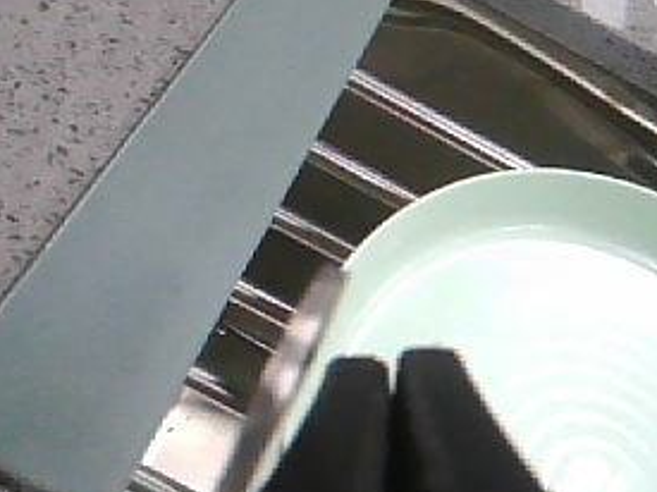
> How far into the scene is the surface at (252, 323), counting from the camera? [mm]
The depth is 317 millimetres.
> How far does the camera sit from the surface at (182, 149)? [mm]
The depth is 271 millimetres.
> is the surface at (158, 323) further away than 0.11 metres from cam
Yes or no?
yes
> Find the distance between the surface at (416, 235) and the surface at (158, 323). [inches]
Straight line: 4.4 inches.
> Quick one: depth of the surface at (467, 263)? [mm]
342 millimetres, roughly.
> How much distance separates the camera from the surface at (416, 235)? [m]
Close to 0.332 metres.
